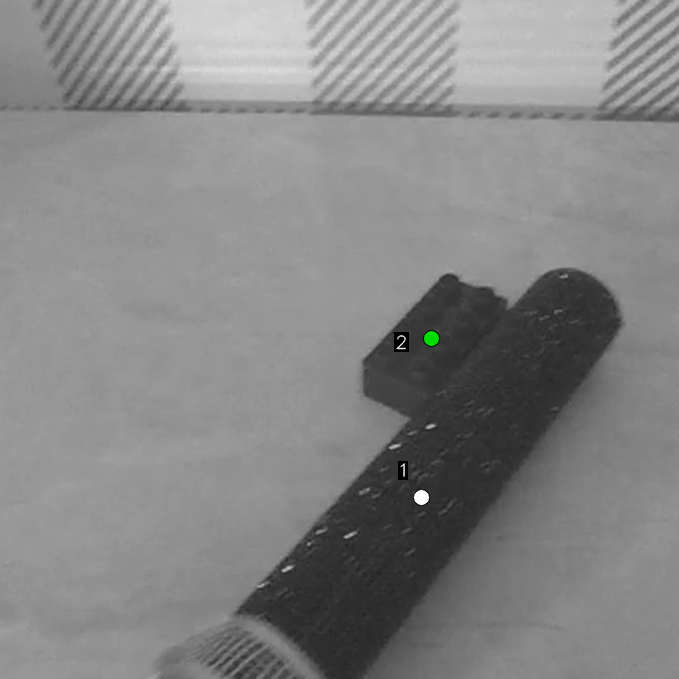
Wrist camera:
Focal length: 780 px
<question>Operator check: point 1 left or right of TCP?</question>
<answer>right</answer>
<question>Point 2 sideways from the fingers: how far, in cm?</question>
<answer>right by 4.8 centimetres</answer>
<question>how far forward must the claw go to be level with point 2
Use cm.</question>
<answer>21.2 centimetres</answer>
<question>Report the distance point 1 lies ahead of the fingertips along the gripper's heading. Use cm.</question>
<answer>12.7 centimetres</answer>
